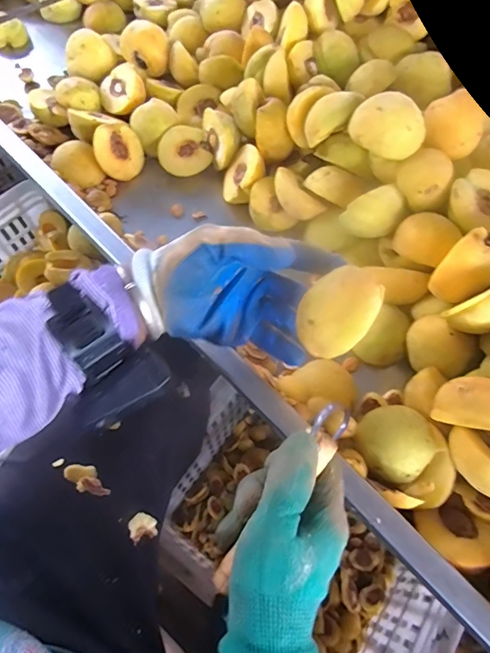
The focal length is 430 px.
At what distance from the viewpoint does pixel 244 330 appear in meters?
0.34

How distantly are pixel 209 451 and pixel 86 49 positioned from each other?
59.9cm

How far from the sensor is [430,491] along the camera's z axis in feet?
1.09

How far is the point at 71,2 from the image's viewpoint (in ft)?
2.37

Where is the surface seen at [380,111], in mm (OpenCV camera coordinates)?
(125, -200, 398)

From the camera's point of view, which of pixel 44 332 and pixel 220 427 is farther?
pixel 220 427

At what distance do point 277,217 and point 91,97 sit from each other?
31.4 cm

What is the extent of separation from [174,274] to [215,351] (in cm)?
10.1

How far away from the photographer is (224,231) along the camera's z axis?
0.940 ft

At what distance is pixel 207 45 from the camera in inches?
24.05

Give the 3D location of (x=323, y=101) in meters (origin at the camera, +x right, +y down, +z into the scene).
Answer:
(0.081, -0.231, 0.440)

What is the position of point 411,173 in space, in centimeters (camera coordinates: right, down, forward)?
(15.7, -14.4, 40.4)

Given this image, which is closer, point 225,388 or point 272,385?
point 272,385

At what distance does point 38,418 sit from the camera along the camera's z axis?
0.29 meters

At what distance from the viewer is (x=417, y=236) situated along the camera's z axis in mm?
397

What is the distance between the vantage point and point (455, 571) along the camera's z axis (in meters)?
0.30

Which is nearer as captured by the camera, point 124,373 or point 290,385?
point 124,373

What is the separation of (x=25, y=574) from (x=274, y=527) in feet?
0.91

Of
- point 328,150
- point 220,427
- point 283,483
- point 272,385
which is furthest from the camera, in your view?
point 220,427

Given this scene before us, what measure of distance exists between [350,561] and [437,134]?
567mm

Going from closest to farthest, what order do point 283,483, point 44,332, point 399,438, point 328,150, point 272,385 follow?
point 283,483, point 44,332, point 399,438, point 272,385, point 328,150

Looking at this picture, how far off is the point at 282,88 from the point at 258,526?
477 millimetres

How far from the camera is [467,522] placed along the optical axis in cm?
32.5
